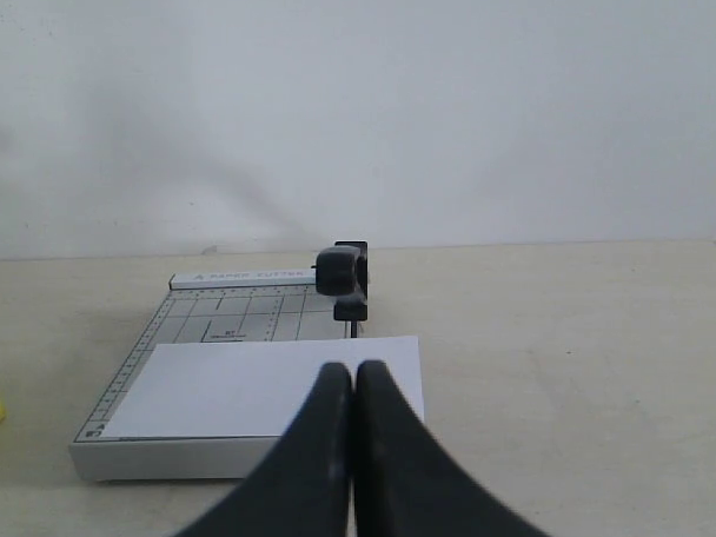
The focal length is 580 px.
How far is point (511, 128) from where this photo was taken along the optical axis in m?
0.623

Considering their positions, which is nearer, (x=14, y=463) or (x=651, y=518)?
(x=651, y=518)

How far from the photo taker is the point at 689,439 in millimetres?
400

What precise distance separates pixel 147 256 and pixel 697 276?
618 mm

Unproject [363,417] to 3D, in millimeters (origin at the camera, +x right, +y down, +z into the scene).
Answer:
(1, 24, 96)

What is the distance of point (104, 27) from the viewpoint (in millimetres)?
597

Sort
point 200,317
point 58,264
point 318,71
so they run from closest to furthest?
point 200,317 < point 318,71 < point 58,264

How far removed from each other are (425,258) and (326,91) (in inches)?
8.54

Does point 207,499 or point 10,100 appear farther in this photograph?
point 10,100

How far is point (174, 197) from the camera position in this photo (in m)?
0.684

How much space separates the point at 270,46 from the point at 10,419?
1.361 feet

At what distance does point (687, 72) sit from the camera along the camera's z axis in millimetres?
585

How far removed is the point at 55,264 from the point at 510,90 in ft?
1.875

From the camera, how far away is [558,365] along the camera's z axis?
47.9cm

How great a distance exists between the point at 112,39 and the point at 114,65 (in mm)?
26

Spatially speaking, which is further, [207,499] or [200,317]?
[200,317]

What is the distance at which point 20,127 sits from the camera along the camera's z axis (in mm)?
654

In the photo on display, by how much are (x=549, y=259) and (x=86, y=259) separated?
1.822 ft

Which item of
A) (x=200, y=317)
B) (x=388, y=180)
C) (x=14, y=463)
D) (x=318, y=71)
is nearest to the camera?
(x=14, y=463)

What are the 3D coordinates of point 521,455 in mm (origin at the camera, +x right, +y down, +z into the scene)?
(109, 125, 397)

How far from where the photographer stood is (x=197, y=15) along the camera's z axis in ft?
1.922

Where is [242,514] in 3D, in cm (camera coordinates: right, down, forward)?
(-1.3, 2.8, 6.7)

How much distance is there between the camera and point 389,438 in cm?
8.7
